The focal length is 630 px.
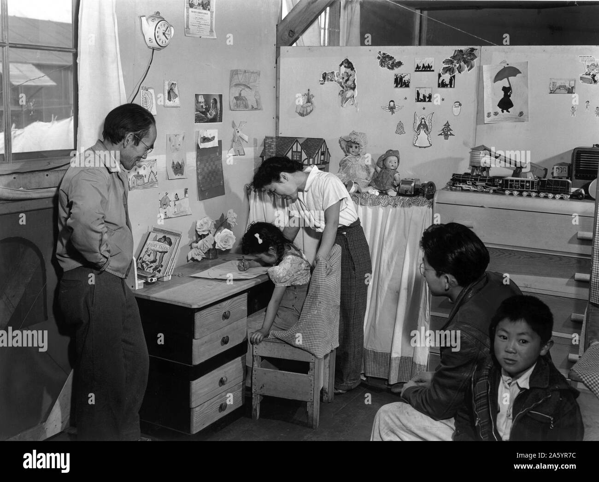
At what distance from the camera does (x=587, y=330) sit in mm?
2371

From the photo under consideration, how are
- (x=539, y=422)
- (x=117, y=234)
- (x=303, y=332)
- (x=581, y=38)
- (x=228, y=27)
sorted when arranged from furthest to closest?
(x=581, y=38)
(x=228, y=27)
(x=303, y=332)
(x=117, y=234)
(x=539, y=422)

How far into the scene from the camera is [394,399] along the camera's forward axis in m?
3.74

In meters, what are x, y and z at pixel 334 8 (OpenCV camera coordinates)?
(0.32, -2.09, 5.64)

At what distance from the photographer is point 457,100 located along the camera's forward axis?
3.99 m

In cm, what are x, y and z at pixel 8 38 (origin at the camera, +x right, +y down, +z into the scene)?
(-122, -85, 262)

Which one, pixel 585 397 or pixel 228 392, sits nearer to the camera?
pixel 585 397

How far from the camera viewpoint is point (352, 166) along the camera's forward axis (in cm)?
409

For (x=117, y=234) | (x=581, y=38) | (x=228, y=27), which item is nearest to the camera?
(x=117, y=234)

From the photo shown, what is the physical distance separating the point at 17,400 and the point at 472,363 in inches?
82.3

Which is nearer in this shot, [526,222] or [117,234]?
[117,234]

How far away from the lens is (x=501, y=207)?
3.50 meters

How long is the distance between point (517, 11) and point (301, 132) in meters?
2.84

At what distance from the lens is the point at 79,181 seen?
2.54 metres

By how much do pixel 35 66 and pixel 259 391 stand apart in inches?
75.8

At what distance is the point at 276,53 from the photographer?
4.43 meters

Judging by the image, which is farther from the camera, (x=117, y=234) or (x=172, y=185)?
(x=172, y=185)

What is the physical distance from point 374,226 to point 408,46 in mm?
1187

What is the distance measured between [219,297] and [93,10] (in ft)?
4.74

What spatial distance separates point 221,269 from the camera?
3.55 metres

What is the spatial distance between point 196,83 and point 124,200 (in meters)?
1.13

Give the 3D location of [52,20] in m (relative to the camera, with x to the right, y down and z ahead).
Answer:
(-1.11, -0.99, 2.80)
